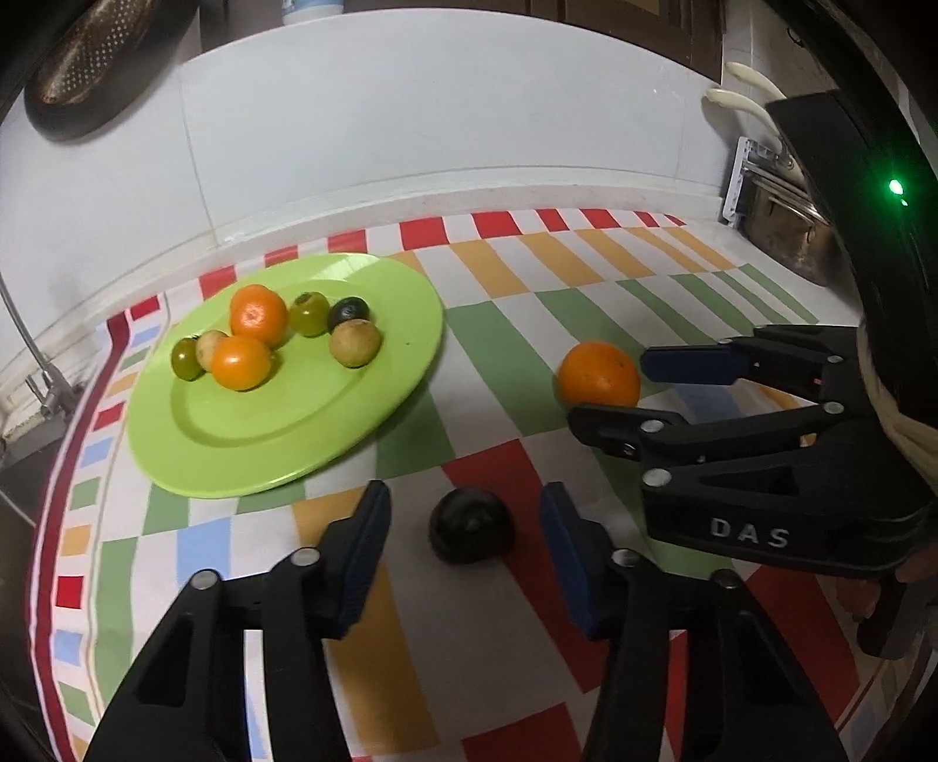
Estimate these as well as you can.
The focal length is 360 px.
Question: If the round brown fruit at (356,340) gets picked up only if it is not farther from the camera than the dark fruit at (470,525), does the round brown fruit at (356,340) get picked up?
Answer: no

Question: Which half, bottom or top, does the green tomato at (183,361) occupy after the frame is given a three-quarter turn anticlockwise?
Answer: top

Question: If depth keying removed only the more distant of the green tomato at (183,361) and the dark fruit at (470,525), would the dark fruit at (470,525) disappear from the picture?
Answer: no

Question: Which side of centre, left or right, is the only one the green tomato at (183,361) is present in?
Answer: left

